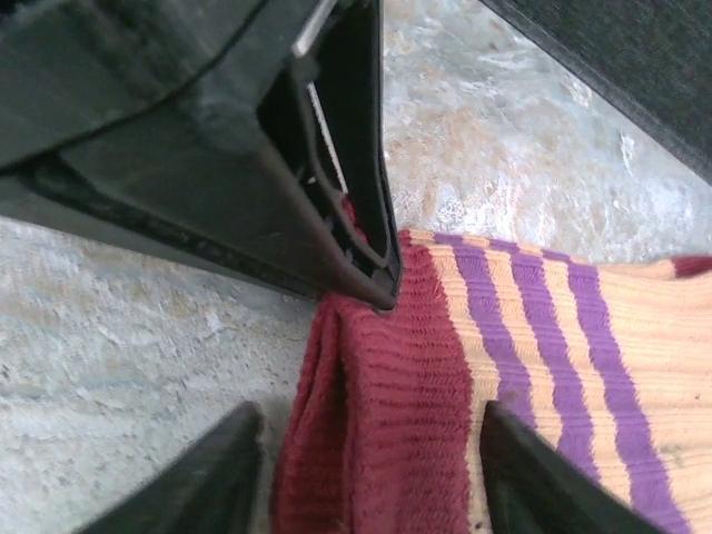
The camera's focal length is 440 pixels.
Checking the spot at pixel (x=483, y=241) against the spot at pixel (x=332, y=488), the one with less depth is the spot at pixel (x=332, y=488).
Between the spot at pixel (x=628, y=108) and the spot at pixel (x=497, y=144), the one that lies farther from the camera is the spot at pixel (x=628, y=108).
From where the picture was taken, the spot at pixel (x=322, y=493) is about 4 inches away.
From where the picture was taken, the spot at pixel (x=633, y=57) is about 8 inches away.
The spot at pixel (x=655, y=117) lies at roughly 8 inches from the camera.
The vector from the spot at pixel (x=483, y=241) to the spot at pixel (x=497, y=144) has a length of 2 inches.
